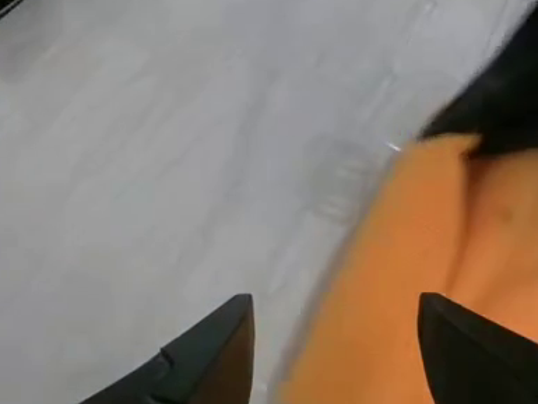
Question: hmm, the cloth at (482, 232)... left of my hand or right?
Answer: Easy: right.

